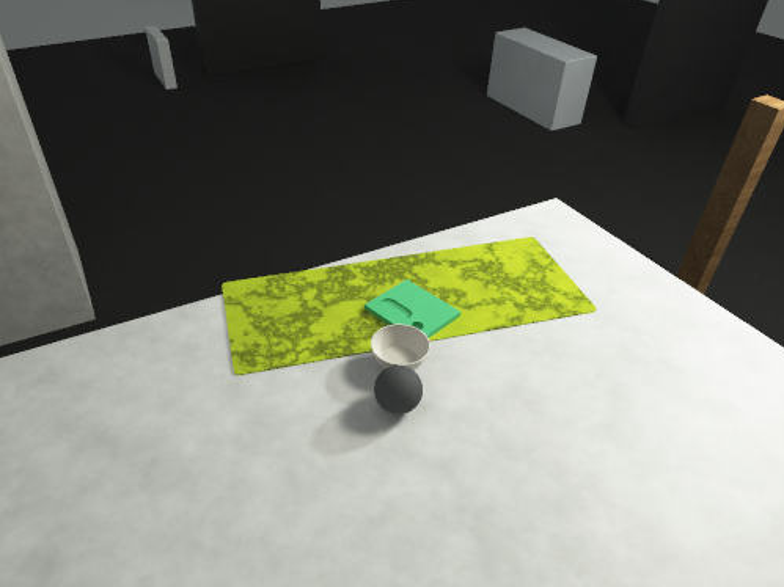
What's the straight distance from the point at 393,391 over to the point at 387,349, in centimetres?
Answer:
13.6
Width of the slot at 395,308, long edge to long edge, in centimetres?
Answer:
3.2
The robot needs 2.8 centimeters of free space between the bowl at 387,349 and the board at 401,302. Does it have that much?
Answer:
no
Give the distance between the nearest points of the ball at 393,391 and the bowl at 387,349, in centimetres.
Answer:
0.7
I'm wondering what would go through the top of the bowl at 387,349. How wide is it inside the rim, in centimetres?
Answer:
8.3
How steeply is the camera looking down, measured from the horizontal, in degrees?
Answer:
38
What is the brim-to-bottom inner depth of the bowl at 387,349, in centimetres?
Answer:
3.2
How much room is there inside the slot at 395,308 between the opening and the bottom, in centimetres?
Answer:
0.5
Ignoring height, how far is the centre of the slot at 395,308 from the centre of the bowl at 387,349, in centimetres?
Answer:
11.5
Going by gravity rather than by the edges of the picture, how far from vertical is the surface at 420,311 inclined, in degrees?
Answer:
89
